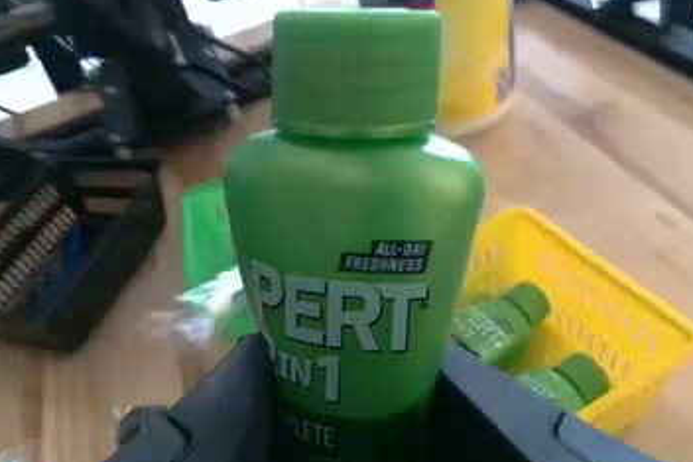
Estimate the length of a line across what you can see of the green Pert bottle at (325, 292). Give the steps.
Actual size ≈ 2.8 cm
Edges: (247, 292), (457, 292)
Apparent size = 457 − 247 = 210 px
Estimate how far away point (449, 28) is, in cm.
42.0
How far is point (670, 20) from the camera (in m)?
0.500
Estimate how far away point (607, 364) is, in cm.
29.8
